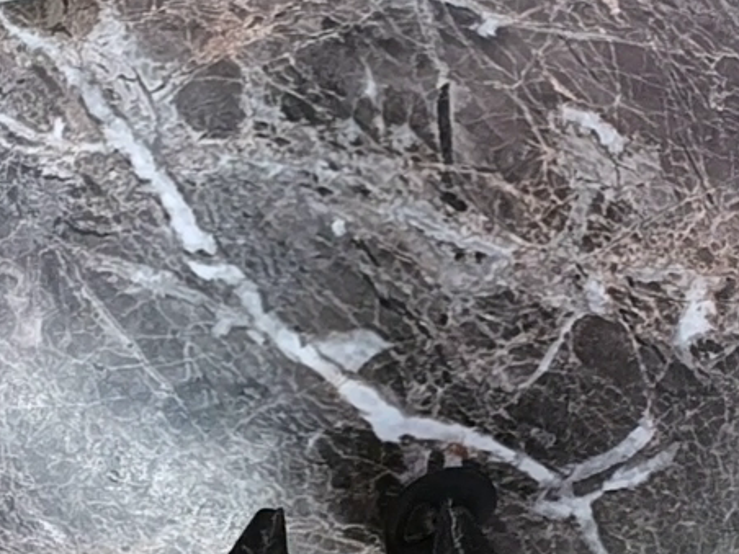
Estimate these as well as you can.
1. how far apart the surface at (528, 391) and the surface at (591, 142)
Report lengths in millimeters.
About 53 millimeters.
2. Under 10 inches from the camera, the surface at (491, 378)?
Yes.
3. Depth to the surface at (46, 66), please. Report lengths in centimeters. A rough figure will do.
The depth is 11 centimeters.
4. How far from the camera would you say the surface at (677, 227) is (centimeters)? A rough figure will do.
Roughly 11 centimeters.
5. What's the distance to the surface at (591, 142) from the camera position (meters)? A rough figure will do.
About 0.11 meters from the camera.
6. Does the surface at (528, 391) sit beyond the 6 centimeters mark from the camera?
Yes.
